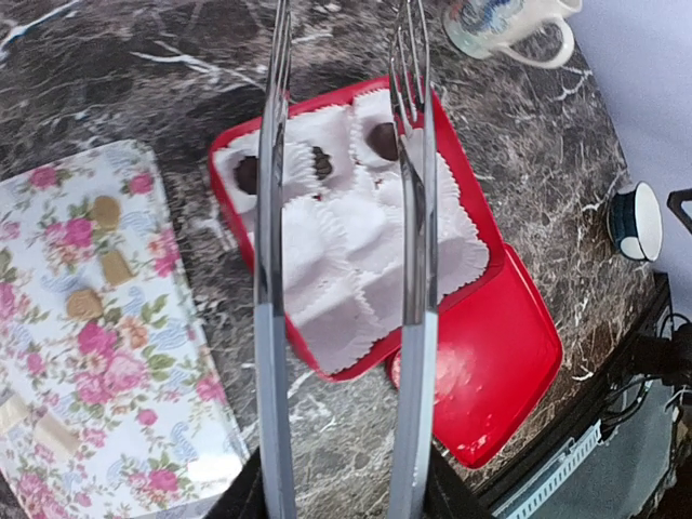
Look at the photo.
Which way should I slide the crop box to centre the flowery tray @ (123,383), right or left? Left
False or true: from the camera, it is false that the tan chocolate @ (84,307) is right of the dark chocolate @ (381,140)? True
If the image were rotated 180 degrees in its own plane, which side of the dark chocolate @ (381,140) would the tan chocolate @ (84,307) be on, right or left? Right
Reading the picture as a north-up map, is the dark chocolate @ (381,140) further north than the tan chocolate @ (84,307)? Yes
